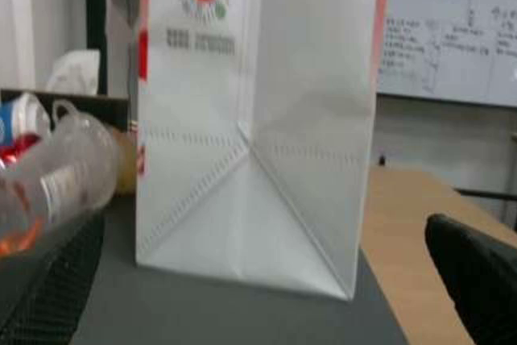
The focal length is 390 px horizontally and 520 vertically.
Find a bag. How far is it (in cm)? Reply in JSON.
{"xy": [259, 29], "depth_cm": 30.1}
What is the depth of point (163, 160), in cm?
32.7
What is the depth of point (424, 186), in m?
0.647
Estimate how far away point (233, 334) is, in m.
0.262
